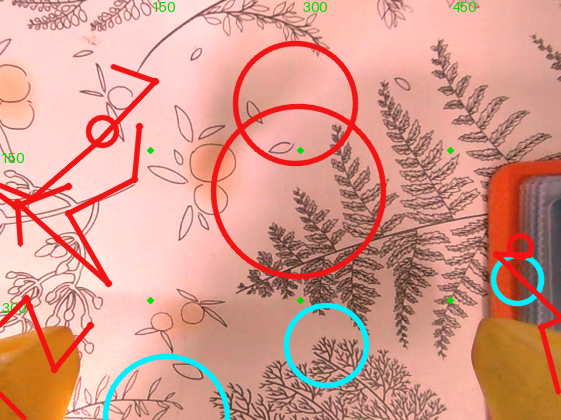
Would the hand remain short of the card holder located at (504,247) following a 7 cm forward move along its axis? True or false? false
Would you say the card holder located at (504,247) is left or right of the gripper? right
